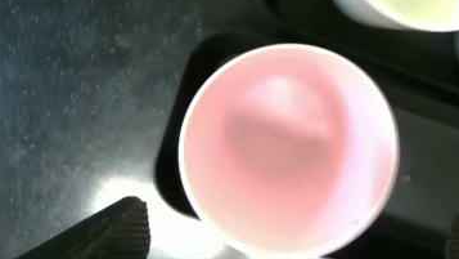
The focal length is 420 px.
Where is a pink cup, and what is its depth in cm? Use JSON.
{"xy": [288, 146], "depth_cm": 15.5}
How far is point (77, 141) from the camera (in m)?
0.226
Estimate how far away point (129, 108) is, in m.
0.227
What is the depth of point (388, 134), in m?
0.143
